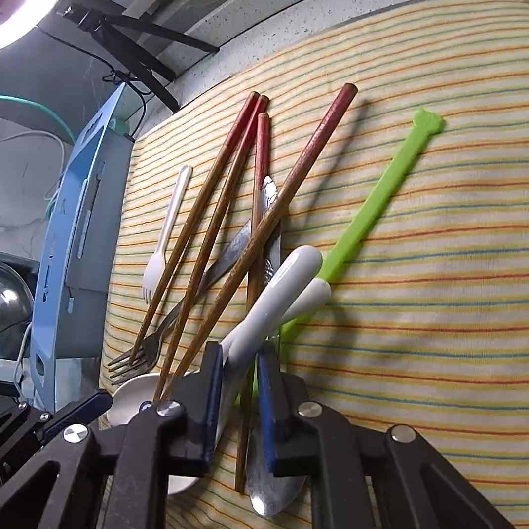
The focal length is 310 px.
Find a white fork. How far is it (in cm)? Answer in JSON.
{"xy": [156, 264], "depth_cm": 22.6}
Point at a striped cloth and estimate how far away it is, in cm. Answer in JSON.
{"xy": [477, 322], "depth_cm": 8.1}
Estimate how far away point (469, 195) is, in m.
0.090
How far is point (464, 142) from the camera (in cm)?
9.2
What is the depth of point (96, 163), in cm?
27.7
